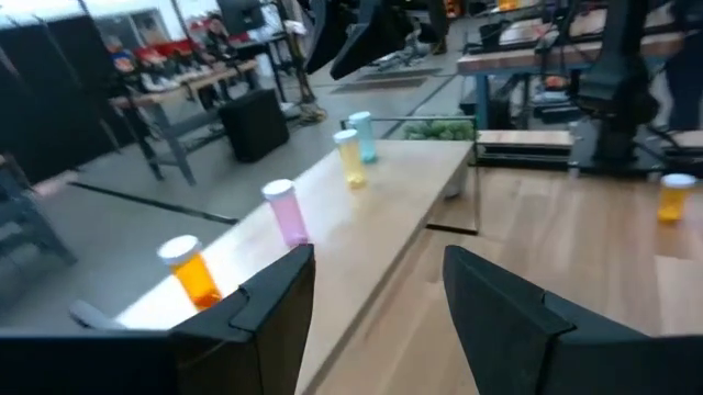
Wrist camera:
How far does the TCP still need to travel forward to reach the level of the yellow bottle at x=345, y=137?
11.6 inches.
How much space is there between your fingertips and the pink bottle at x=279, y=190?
8.3 inches.
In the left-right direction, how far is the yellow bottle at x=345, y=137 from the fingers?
0.8 inches to the left.
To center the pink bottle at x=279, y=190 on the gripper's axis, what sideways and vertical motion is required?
2.9 inches to the left, 1.6 inches down.
